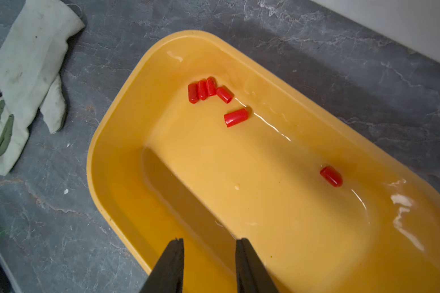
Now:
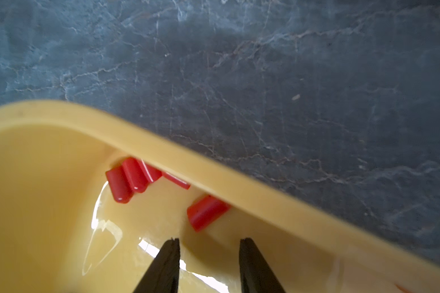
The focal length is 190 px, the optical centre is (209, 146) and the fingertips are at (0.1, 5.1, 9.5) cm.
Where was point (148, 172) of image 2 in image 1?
[209, 90]
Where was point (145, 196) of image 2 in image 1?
[204, 103]
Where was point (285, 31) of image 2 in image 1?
[297, 36]
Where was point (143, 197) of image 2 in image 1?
[203, 103]
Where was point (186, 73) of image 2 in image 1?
[241, 47]
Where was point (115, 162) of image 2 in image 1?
[194, 82]
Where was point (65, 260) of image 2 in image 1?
[156, 125]
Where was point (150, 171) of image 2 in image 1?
[211, 89]
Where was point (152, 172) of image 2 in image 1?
[211, 90]
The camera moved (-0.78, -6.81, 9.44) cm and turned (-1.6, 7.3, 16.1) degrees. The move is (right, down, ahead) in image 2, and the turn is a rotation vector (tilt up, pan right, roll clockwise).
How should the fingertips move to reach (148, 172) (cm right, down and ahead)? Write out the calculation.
Match in image 1: (209, 90)
Lens distortion: small, but non-square pixels can throw off triangulation
Depth ≈ 10.1 cm
Right of the camera = (x - centre x) · depth / focal length = (148 - 209) · 10.1 / 190 = -3.2 cm
Down from the camera = (y - centre y) · depth / focal length = (172 - 146) · 10.1 / 190 = 1.4 cm
From the fingertips = (right, down, depth) - fingertips = (-3.2, 1.4, 10.1) - (0.1, 5.1, 9.5) = (-3.3, -3.7, 0.6) cm
Between the fingers? no
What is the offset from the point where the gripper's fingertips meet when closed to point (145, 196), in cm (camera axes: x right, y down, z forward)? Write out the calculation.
Match in image 1: (204, 103)
Lens distortion: small, but non-square pixels can throw off triangulation
Depth ≈ 10.9 cm
Right of the camera ≈ -3.6 cm
Down from the camera ≈ 2.7 cm
From the fingertips = (right, down, depth) - fingertips = (-3.6, 2.7, 10.9) - (0.1, 5.1, 9.5) = (-3.7, -2.4, 1.4) cm
Between the fingers? no
